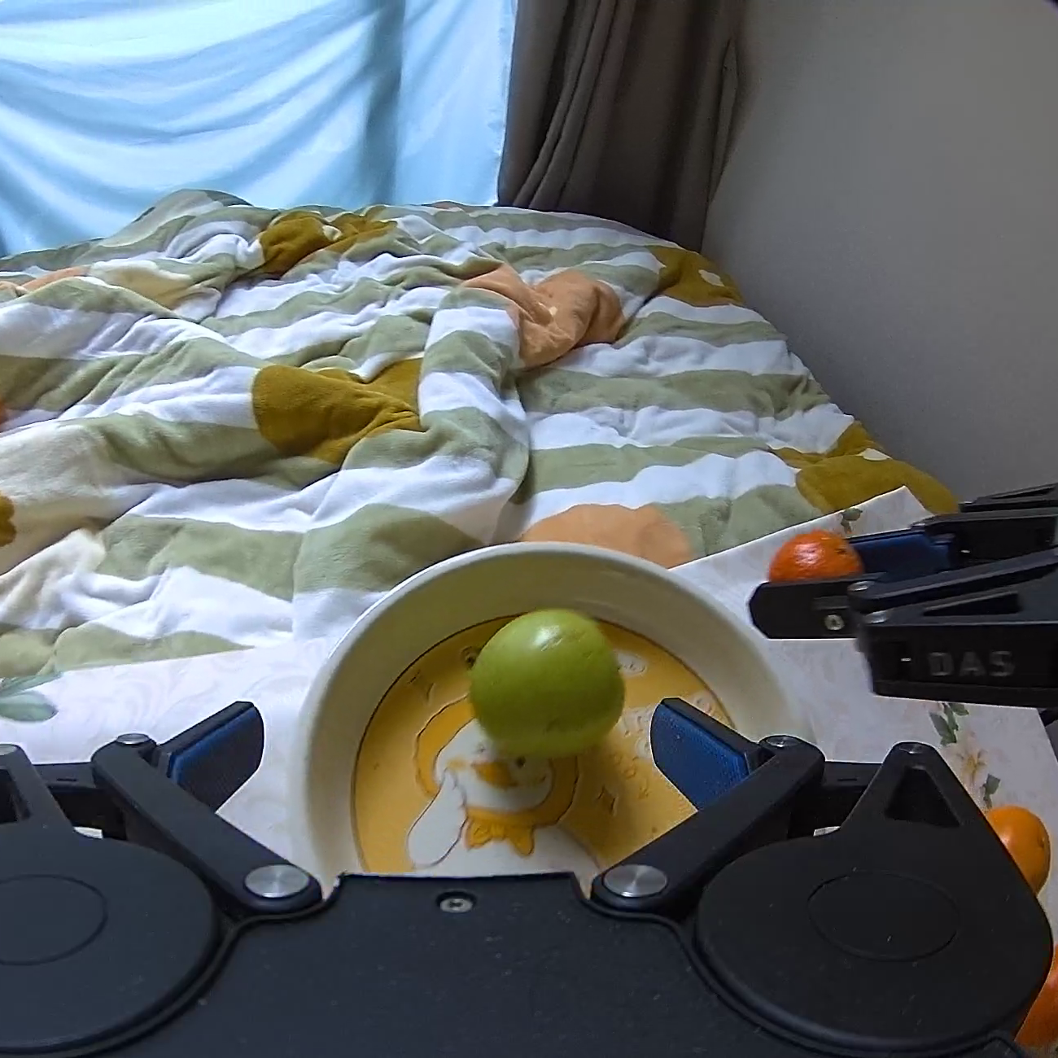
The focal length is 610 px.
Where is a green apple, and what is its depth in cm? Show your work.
Position in the image: (544, 681)
Edge pixels: (478, 720), (613, 652)
Size in pixels = sqrt((613 - 478)**2 + (720 - 652)**2) = 151 px
Physical size ~ 5.1 cm
Distance = focal length * physical size / size in pixels = 610 * 5.1 / 151 = 20.6 cm
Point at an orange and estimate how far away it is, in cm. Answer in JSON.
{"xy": [811, 556], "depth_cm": 17.3}
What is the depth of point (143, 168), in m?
0.921
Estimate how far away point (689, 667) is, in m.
0.247
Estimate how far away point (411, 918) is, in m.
0.056
